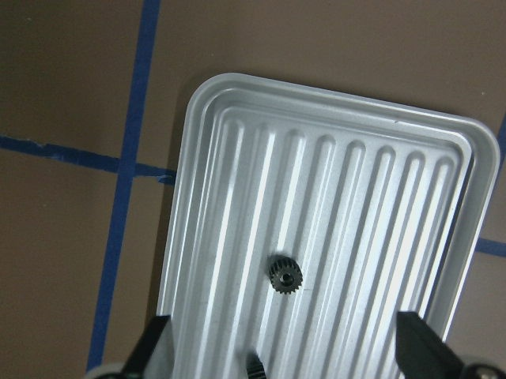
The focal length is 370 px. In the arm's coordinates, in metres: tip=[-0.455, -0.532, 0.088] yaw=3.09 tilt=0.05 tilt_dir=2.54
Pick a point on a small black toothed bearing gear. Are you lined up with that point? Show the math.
Small black toothed bearing gear: pixel (285, 275)
Spot straight below the gripper: (266, 255)
Error right in the image ≈ 0.012 m
Error up in the image ≈ -0.012 m
Image right, in the arm's axes = (cos(yaw), sin(yaw)) = (cos(3.09), sin(3.09)) = (-0.999, 0.052)
Image up, in the arm's axes = (-sin(yaw), cos(yaw)) = (-0.052, -0.999)
Move = error right * image right + error up * image up = 0.012 * (-0.999, 0.052) + (-0.012) * (-0.052, -0.999) = (-0.011, 0.013) m
New position = tip + move = (-0.455, -0.532) + (-0.011, 0.013) = (-0.466, -0.519) m
Length of the move = sqrt((-0.011)^2 + 0.013^2) = 0.017 m
Lined up (within 0.02 m)? 0.017 < 0.02, so yes
